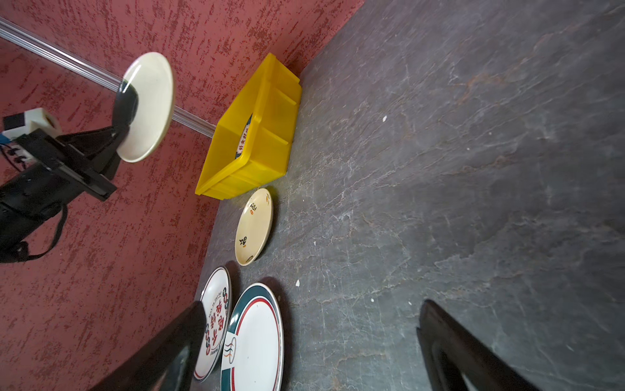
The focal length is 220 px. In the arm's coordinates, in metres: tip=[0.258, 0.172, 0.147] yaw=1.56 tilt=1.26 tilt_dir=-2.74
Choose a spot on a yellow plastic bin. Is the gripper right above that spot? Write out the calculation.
Yellow plastic bin: at (268, 99)
Spot straight below the gripper: (447, 328)
Error right in the picture ≈ -0.172 m
Error up in the picture ≈ 0.369 m
Picture right, in the arm's axes = (cos(yaw), sin(yaw)) = (cos(1.56), sin(1.56)) = (0.011, 1.000)
Picture up, in the arm's axes = (-sin(yaw), cos(yaw)) = (-1.000, 0.011)
Move = error right · picture right + error up · picture up = -0.172 · (0.011, 1.000) + 0.369 · (-1.000, 0.011) = (-0.371, -0.168) m
Goal = tip + move = (0.258, 0.172) + (-0.371, -0.168) = (-0.113, 0.004) m
Length of the move = √((-0.371)² + (-0.168)²) = 0.407 m
Lined up (within 0.02 m)? 0.407 ≥ 0.02, so no
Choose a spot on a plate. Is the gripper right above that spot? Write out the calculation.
Plate: at (257, 216)
Spot straight below the gripper: (447, 328)
Error right in the picture ≈ -0.324 m
Error up in the picture ≈ 0.217 m
Picture right, in the arm's axes = (cos(yaw), sin(yaw)) = (cos(1.56), sin(1.56)) = (0.011, 1.000)
Picture up, in the arm's axes = (-sin(yaw), cos(yaw)) = (-1.000, 0.011)
Move = error right · picture right + error up · picture up = -0.324 · (0.011, 1.000) + 0.217 · (-1.000, 0.011) = (-0.221, -0.322) m
Goal = tip + move = (0.258, 0.172) + (-0.221, -0.322) = (0.037, -0.150) m
Length of the move = √((-0.221)² + (-0.322)²) = 0.391 m
Lined up (within 0.02 m)? 0.391 ≥ 0.02, so no
